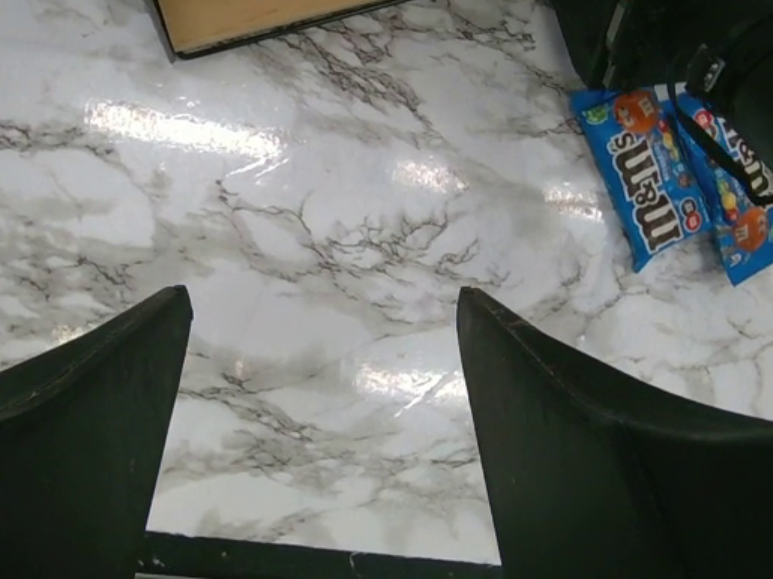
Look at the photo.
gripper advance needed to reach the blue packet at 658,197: 0.184 metres
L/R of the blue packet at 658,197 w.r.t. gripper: right
